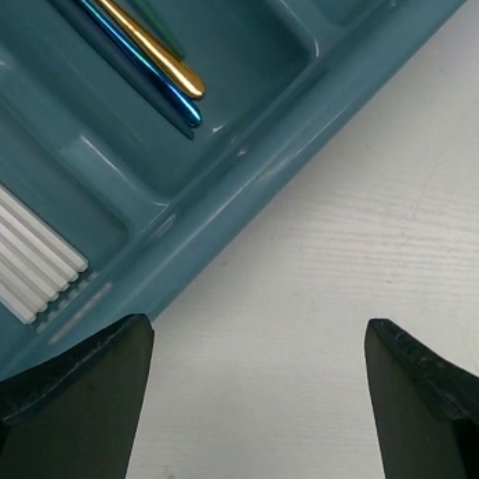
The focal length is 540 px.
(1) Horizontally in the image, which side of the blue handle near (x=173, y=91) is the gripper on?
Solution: right
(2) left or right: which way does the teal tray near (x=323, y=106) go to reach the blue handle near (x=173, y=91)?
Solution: left
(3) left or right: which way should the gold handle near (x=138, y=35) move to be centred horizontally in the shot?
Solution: right
